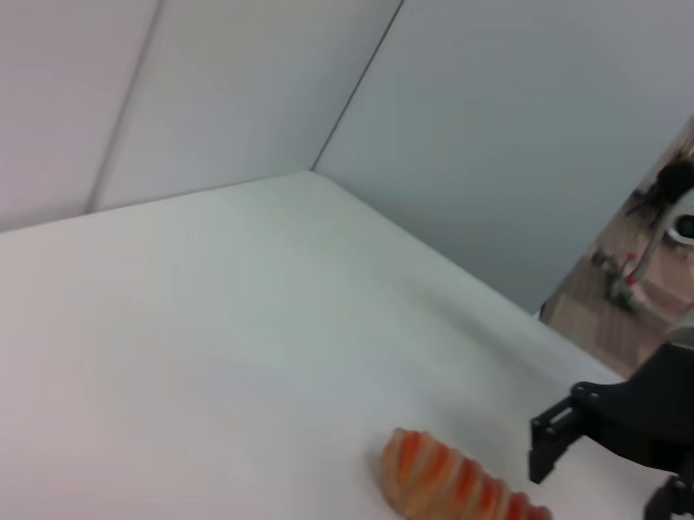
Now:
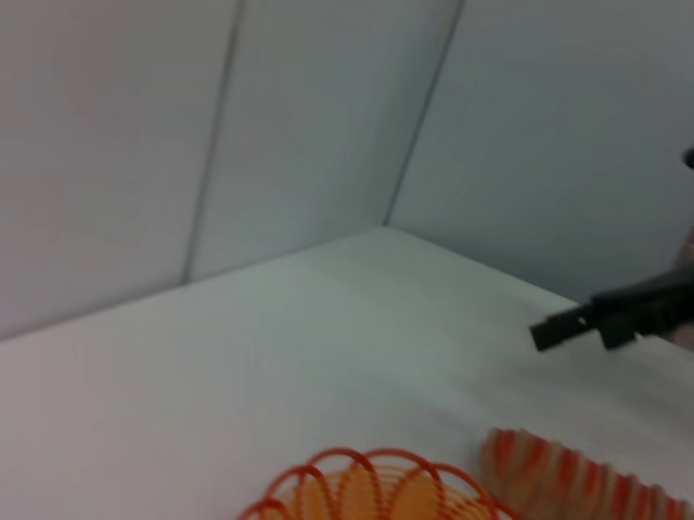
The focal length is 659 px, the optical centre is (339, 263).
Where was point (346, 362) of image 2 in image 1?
[257, 329]
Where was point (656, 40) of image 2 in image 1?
[618, 38]
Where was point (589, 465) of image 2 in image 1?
[486, 479]
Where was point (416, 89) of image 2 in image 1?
[372, 33]
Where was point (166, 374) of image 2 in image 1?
[58, 325]
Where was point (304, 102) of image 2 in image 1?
[254, 31]
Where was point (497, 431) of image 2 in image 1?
[403, 433]
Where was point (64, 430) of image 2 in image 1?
out of view
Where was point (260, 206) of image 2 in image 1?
[187, 137]
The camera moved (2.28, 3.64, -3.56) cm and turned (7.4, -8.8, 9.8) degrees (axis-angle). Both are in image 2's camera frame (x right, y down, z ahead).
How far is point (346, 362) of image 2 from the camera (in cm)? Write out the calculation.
Same point in image 1: (257, 329)
Lens distortion: small
With the camera's turn undone = (257, 329) rotated by (-7.4, 8.8, -9.8) degrees = (378, 420)
Disparity in y = 420 − 362 = 58 px
Pixels from centre = 420 − 263 = 157 px
Depth = (focal length × move down − pixels from centre × move ahead) / disparity = (659 × 3.64 − 157 × (-3.56)) / 58 = (2398.76 − (-558.92)) / 58 = 2957.68 / 58 = 51.0 cm
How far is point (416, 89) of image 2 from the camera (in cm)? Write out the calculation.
Same point in image 1: (372, 33)
Lens distortion: small
With the camera's turn undone = (372, 33) rotated by (-7.4, 8.8, -9.8) degrees = (440, 111)
Disparity in x = 440 − 416 = 24 px
Pixels from centre = 440 − 339 = 101 px
Depth = (focal length × move right − pixels from centre × move ahead) / disparity = (659 × 2.28 − 101 × (-3.56)) / 24 = (1502.52 − (-359.56)) / 24 = 1862.08 / 24 = 77.6 cm
